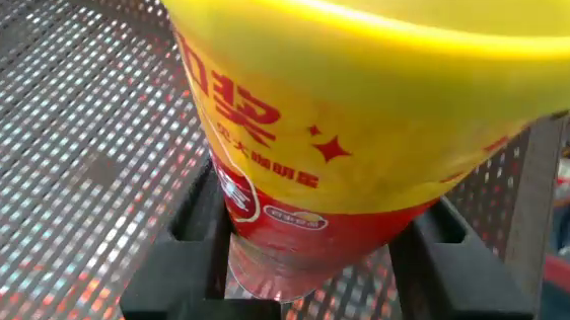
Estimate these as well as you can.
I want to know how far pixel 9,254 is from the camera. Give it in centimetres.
Around 22.4 centimetres.
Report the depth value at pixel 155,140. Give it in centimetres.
Its depth is about 26.2 centimetres.
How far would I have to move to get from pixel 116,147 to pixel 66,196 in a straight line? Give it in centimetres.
Looks like 5.0 centimetres.
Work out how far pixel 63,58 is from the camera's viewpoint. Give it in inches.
Depth: 11.5 inches.
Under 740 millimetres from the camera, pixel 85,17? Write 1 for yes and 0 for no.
1
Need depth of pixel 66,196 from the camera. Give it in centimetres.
Estimated at 24.1 centimetres.
